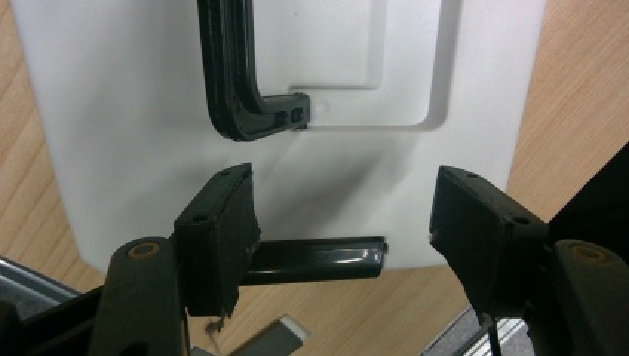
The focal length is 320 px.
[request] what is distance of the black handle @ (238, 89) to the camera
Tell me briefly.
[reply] Looks like 7.5 cm.
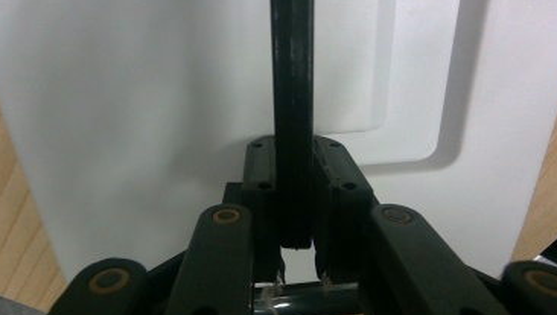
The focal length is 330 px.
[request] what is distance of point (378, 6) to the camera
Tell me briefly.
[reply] Looks like 10.6 cm.
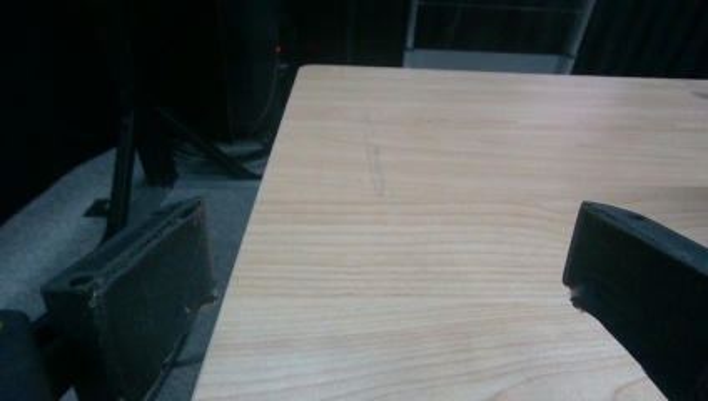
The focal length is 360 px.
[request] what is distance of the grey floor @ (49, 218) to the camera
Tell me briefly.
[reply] Looks like 113.8 cm.
